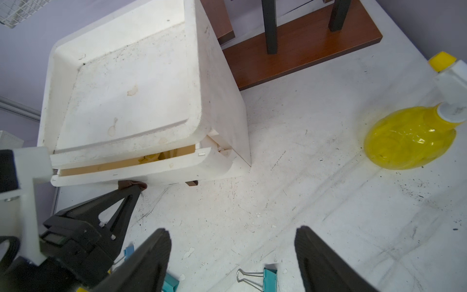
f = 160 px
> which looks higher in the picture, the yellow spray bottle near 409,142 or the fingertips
the yellow spray bottle near 409,142
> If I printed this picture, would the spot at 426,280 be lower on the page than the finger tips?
yes
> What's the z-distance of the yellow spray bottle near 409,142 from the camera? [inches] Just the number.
9.4
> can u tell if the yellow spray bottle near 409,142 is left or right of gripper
right
